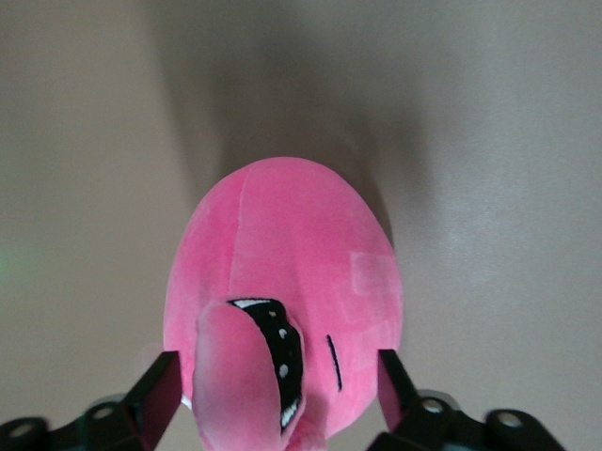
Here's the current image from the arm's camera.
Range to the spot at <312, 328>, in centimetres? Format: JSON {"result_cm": 17.4}
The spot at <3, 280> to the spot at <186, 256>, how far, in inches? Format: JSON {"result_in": 14.5}
